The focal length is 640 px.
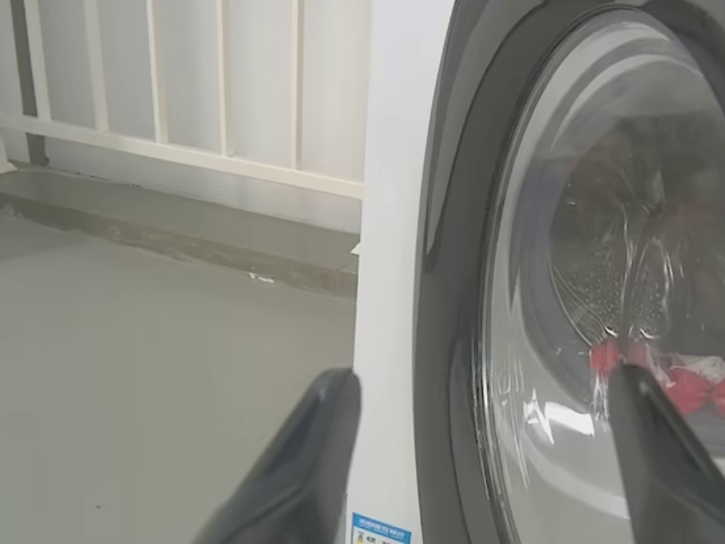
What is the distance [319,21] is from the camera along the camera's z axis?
1499 mm

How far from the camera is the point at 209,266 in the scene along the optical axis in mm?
1727

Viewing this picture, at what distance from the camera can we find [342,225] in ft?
5.559

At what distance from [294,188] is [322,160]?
0.149 metres

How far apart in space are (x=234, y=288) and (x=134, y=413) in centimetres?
53.8

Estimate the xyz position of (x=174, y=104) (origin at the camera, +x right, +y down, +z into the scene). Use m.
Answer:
(-0.442, -0.398, 1.683)

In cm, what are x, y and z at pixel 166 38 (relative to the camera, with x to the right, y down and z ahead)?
(-44.6, -54.0, 164.0)

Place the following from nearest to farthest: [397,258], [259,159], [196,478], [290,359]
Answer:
[397,258] → [196,478] → [290,359] → [259,159]

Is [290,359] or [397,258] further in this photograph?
[290,359]

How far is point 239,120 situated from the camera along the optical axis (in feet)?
5.369

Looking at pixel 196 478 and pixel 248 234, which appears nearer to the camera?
pixel 196 478

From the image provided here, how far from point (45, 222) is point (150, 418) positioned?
1.027 meters

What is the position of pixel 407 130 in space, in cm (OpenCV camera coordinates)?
(3.7, -11.0, 51.5)

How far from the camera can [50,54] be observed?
1.752m

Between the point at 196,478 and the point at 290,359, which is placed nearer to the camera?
the point at 196,478

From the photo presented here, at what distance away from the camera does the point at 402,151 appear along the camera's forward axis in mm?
524

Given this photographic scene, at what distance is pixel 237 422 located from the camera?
1092 millimetres

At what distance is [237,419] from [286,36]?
88.7 centimetres

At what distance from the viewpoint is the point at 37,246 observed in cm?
183.7

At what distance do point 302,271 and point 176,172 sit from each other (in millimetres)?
487

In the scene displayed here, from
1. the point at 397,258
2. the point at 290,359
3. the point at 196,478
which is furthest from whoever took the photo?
the point at 290,359

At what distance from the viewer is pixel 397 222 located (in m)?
0.544

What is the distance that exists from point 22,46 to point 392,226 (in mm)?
1541
